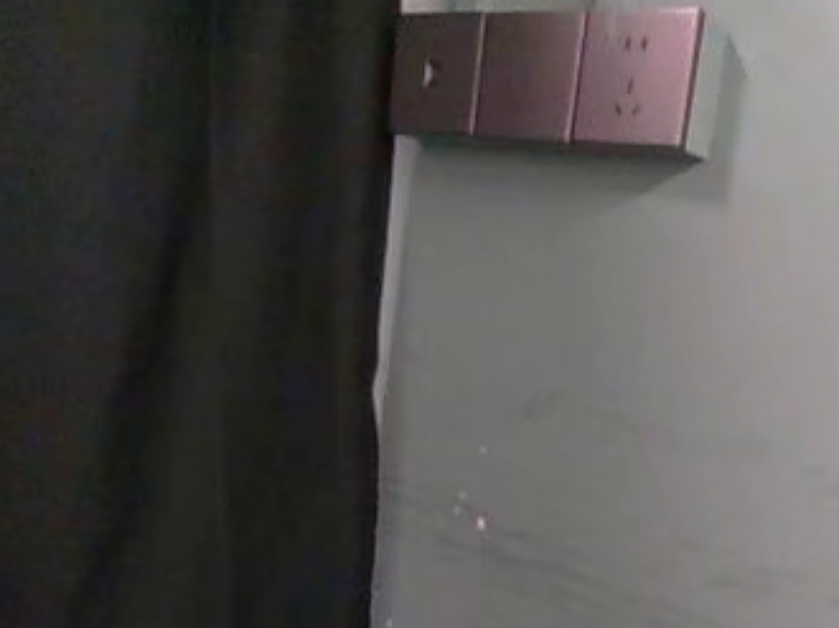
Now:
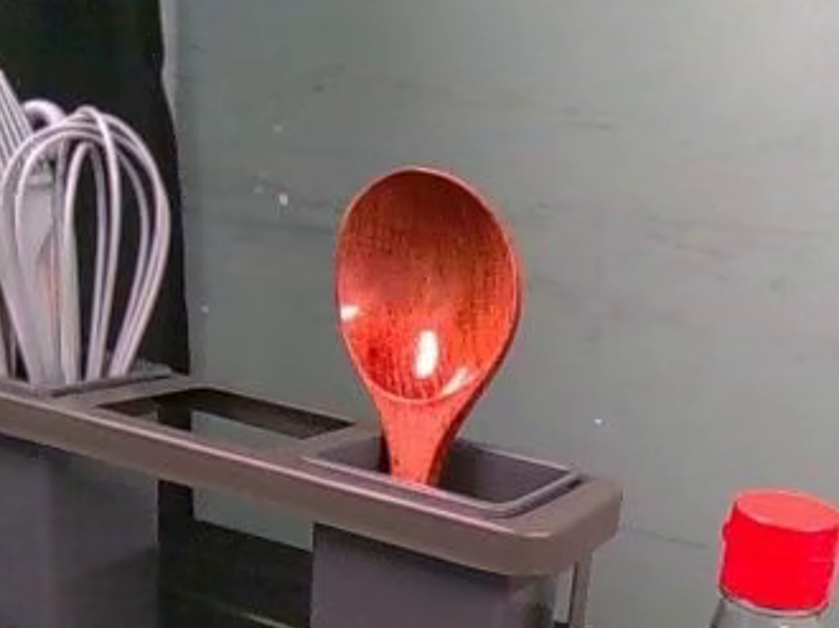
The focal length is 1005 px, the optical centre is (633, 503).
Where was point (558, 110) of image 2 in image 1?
[795, 468]
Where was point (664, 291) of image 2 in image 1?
out of view
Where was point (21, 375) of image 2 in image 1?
out of view
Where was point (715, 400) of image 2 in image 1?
out of view
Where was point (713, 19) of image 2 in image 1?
out of view
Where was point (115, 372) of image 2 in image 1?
out of view
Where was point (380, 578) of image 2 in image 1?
out of view
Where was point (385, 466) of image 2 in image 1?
out of view
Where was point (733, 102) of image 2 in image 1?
out of view
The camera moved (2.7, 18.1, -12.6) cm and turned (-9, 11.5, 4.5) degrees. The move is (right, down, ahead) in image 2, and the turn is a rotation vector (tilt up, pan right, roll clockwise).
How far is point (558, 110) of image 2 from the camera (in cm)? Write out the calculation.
In image 1: (795, 468)
Lens distortion: small
Without the rotation = (795, 468) rotated by (9, -11.5, -4.5) degrees = (583, 304)
Disparity in y = 304 − 110 = 194 px
Pixels from centre = 304 − 503 = -199 px
Depth = (focal length × move down − pixels from centre × move ahead) ÷ disparity = (1005 × 18.1 − (-199) × (-12.6)) ÷ 194 = (18190.5 − 2507.4) ÷ 194 = 15683.1 ÷ 194 = 80.8 cm
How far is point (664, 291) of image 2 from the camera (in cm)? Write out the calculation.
In image 1: out of view, so can't triangulate
Estimated depth ≈ 80.9 cm
